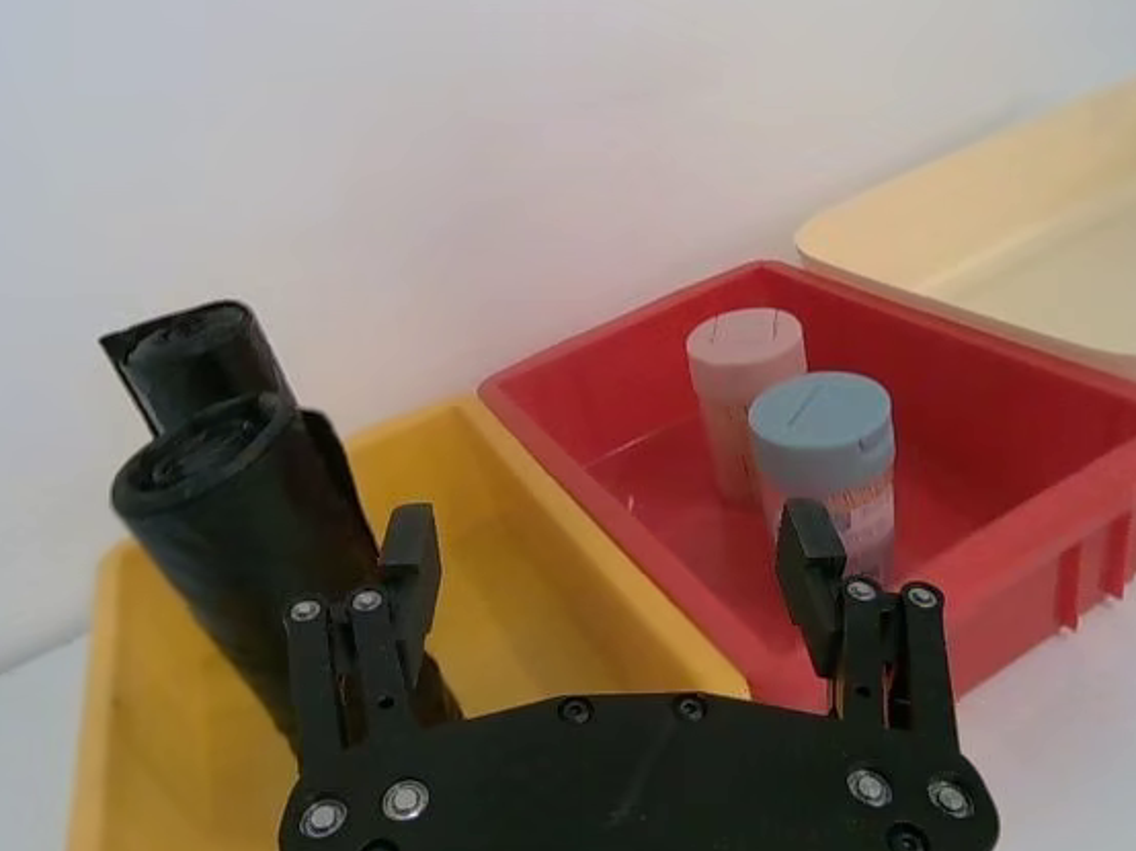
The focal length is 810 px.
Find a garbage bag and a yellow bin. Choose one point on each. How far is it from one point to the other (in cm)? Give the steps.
Garbage bag: pixel (228, 523), depth ≈ 17.9 cm
Yellow bin: pixel (146, 772), depth ≈ 26.9 cm
Offset across the image ≈ 11.5 cm
Depth offset = 26.9 − 17.9 = 9.0 cm
Distance = √(offset across the image² + depth offset²) = √(11.5² + 9.0²) = 14.6 cm
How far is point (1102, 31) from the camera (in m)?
0.616
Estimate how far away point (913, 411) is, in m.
0.368
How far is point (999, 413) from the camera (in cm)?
32.2
